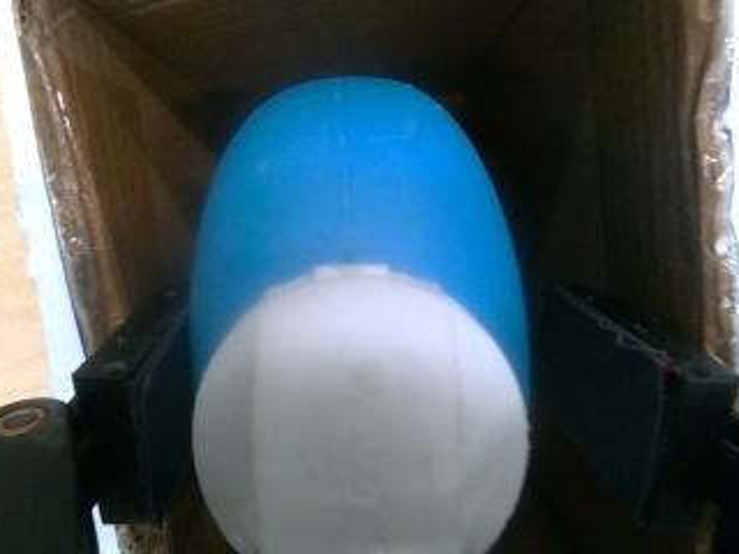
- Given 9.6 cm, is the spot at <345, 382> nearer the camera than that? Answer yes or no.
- Yes.
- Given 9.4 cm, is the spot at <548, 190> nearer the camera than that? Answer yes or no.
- No.
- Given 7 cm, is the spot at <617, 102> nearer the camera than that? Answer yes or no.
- No.
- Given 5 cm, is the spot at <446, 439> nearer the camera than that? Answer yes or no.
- No.
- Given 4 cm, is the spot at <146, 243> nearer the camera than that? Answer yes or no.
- No.
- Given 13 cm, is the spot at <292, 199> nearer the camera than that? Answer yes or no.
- Yes.
